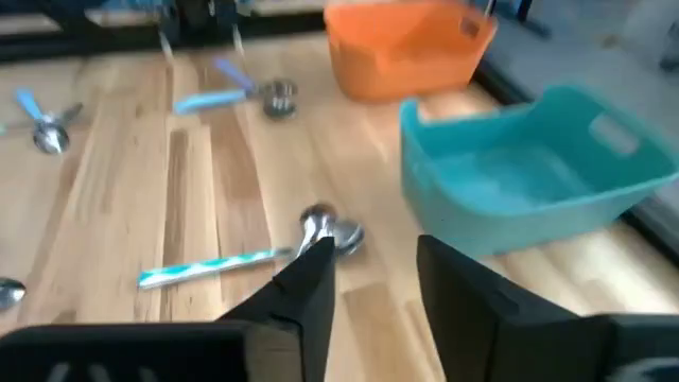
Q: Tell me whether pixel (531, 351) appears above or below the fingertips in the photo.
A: Pixel (531, 351) appears below the fingertips in the photo.
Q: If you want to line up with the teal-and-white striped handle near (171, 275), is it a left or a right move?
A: My answer: left.
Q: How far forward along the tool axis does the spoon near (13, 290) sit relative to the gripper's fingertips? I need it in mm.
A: Roughly 117 mm ahead of the tips.
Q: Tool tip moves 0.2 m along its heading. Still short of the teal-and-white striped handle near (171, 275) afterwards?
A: No.
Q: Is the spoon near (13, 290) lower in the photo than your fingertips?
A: Yes.
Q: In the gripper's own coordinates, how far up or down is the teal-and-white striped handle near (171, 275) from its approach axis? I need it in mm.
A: The gripper should go 98 mm down.
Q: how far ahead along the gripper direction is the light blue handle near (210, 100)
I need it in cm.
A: Approx. 34.9 cm.
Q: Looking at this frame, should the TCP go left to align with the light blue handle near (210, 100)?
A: Yes.
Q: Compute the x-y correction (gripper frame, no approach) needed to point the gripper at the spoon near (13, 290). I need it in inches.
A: It's 10.2 in to the left and 4.1 in down in the gripper's frame.
